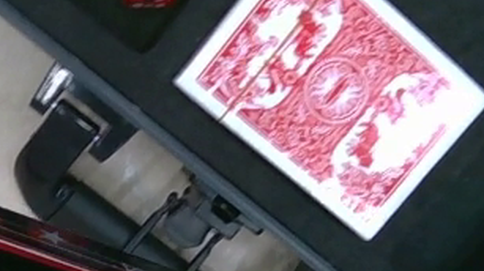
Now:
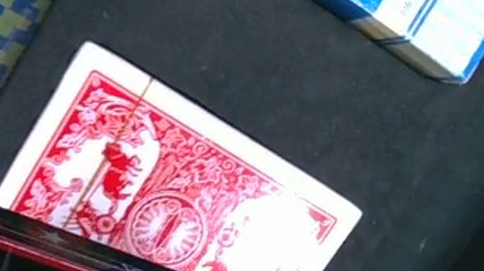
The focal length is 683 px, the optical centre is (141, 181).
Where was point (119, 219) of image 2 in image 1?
[300, 75]
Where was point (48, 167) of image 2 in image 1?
[253, 23]
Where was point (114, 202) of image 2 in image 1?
[299, 60]
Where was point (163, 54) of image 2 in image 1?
out of view
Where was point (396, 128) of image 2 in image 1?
out of view
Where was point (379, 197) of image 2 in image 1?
out of view
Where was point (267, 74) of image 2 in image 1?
out of view
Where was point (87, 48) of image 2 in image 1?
out of view
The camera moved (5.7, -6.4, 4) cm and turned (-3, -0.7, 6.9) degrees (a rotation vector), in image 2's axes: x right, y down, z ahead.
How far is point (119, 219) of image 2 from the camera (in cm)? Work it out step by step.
Same point in image 1: (300, 75)
Lens distortion: small
With the camera's turn undone = (300, 75) rotated by (3, 0.7, -6.9) degrees = (294, 19)
Disparity in y = 19 - 219 = -200 px
Pixels from centre = 19 - 181 = -162 px
Depth = (focal length * move down - pixels from centre * move ahead) / disparity = (683 * (-6.4) - (-162) * 4) / (-200) = (-4371.2 - (-648)) / (-200) = -3723.2 / (-200) = 18.6 cm
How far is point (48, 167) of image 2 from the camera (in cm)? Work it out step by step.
Same point in image 1: (253, 23)
Lens distortion: small
With the camera's turn undone = (253, 23) rotated by (3, 0.7, -6.9) degrees = (241, -29)
Disparity in y = -29 - 167 = -196 px
Pixels from centre = -29 - 181 = -210 px
Depth = (focal length * move down - pixels from centre * move ahead) / disparity = (683 * (-6.4) - (-210) * 4) / (-196) = (-4371.2 - (-840)) / (-196) = -3531.2 / (-196) = 18.0 cm
